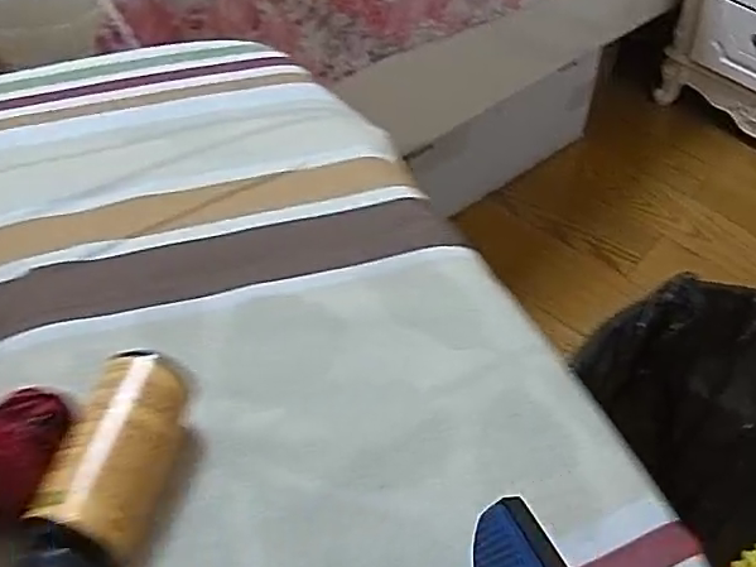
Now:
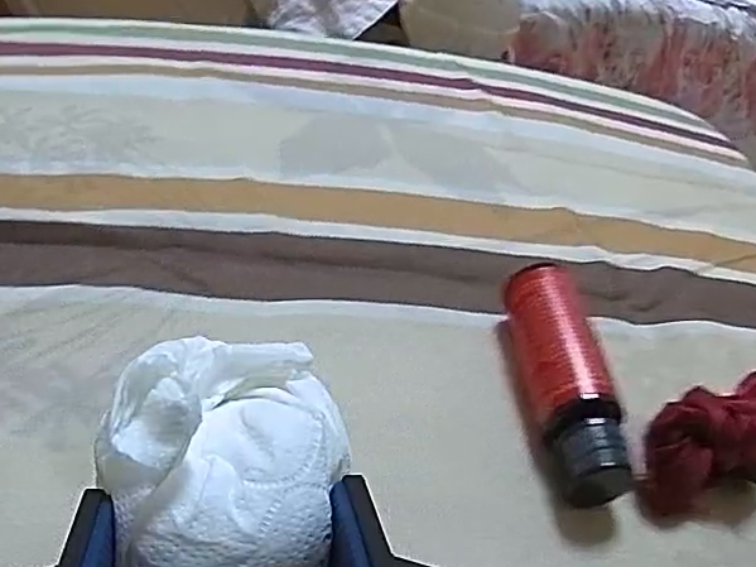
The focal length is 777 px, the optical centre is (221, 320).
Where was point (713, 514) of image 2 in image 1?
out of view
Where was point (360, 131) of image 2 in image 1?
out of view
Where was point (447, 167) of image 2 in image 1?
out of view
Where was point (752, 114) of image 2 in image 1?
out of view
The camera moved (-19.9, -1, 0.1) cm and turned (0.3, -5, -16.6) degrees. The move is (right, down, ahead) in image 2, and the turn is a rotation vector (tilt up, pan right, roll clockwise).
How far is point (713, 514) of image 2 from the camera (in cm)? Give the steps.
Same point in image 1: out of view, so can't triangulate
Estimated depth ≈ 17.7 cm
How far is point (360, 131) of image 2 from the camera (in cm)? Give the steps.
Same point in image 1: out of view, so can't triangulate
Estimated depth ≈ 29.4 cm
